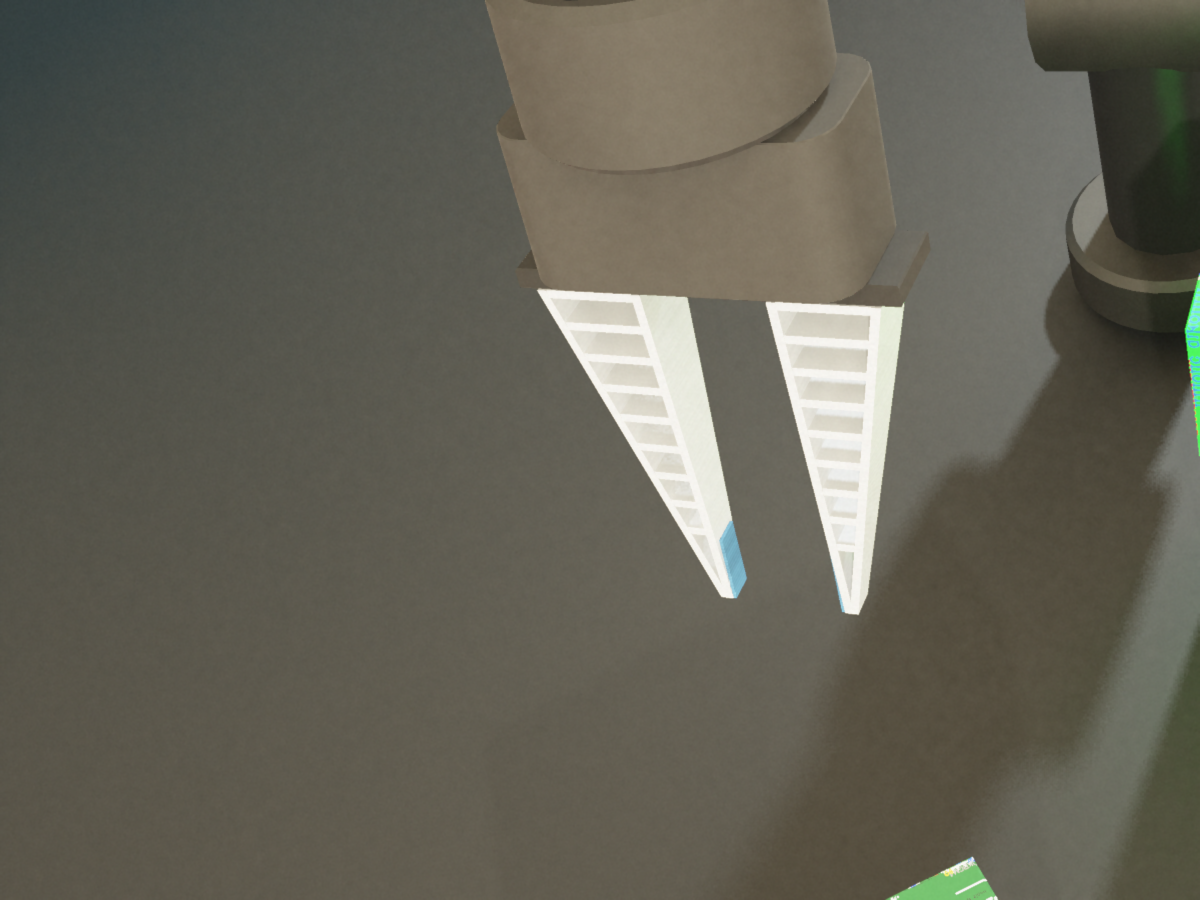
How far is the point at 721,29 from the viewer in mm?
385

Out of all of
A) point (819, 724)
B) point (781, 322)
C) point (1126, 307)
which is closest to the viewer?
point (781, 322)

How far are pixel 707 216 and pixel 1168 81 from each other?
1.585ft

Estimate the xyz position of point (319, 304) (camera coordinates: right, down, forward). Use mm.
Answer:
(-170, -88, 1145)

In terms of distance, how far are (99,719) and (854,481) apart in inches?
23.62

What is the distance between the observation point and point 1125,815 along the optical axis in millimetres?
764

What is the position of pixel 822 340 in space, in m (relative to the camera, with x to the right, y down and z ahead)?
(0.053, -0.026, 0.447)

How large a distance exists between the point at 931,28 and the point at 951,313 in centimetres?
24.7

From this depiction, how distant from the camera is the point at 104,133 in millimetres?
1352

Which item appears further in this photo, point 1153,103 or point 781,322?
point 1153,103

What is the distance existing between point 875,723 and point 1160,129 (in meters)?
0.299

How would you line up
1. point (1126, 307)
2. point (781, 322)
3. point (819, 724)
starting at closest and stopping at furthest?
point (781, 322) → point (819, 724) → point (1126, 307)

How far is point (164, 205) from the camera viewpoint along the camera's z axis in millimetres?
1268

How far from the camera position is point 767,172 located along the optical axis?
41.0cm

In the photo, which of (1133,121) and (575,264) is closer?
(575,264)

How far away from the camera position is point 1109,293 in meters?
0.923

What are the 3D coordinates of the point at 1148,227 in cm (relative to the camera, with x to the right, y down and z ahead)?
(26.3, -10.7, 90.5)

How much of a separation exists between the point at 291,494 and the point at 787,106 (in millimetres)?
678

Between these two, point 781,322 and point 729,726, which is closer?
point 781,322

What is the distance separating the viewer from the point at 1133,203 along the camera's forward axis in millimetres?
898

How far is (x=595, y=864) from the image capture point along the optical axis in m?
0.824

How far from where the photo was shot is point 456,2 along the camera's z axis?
52.22 inches

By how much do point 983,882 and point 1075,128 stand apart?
0.571 meters
